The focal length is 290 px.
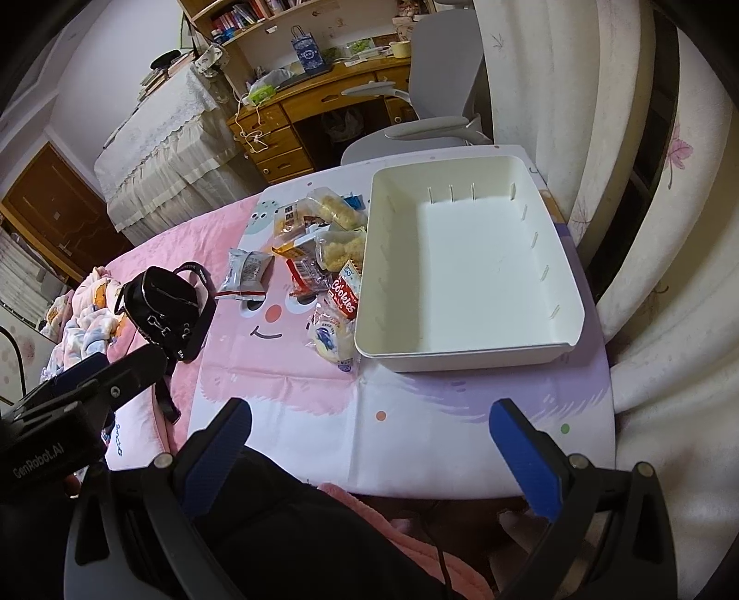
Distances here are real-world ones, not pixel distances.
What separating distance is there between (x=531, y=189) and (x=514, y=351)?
25.4cm

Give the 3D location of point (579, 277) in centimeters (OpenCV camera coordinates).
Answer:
(31.1, -6.1, 33.4)

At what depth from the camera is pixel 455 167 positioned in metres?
0.40

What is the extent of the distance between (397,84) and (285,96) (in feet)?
1.79

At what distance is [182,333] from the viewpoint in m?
0.68

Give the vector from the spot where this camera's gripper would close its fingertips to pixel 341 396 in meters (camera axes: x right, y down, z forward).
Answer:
(-0.040, 0.068, 0.238)

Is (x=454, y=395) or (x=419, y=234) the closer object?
(x=454, y=395)

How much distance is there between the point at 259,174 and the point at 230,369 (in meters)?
1.57

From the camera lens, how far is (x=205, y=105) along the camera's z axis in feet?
3.43

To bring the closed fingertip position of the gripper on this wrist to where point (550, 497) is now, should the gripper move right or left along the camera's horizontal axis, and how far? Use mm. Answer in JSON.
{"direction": "right", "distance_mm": 52}

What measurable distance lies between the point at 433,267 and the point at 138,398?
82.4 centimetres

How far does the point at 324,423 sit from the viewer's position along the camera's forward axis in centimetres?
35.6

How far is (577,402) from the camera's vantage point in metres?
0.27

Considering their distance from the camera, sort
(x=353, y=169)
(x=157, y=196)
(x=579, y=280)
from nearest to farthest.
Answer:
(x=579, y=280), (x=353, y=169), (x=157, y=196)

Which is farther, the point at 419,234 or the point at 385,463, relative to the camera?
the point at 419,234

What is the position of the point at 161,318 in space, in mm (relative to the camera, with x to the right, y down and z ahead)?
(-578, 0, 626)

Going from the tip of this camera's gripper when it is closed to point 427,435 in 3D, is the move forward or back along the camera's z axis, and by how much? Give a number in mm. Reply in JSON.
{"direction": "forward", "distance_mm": 183}

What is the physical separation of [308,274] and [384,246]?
12.6cm

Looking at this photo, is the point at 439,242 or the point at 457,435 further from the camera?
the point at 439,242

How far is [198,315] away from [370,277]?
2.193 feet

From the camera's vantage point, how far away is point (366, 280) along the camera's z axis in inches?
13.11

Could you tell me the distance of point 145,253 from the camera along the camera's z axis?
111.8 centimetres

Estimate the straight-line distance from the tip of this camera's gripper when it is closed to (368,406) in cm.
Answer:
23.4

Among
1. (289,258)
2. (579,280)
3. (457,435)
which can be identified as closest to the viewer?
(457,435)

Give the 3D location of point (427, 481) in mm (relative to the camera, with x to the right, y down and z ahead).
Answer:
(66, 192, 288)

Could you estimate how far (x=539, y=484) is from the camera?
66mm

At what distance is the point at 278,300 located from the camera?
0.48m
